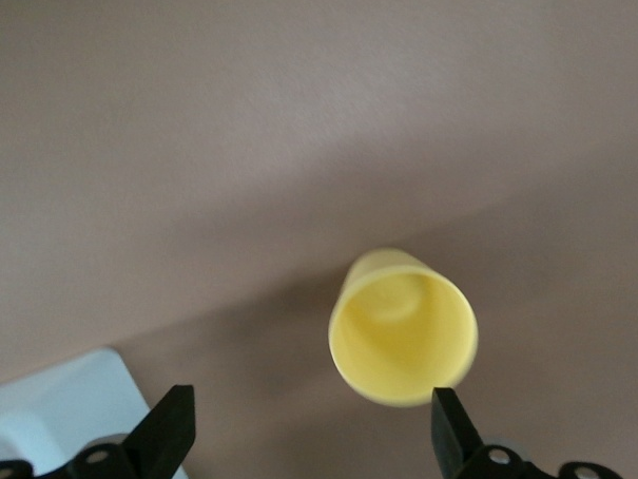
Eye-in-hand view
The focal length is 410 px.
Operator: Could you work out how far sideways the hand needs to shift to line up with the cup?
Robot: 2.1 in to the right.
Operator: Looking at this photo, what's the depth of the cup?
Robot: Approximately 11.3 in.
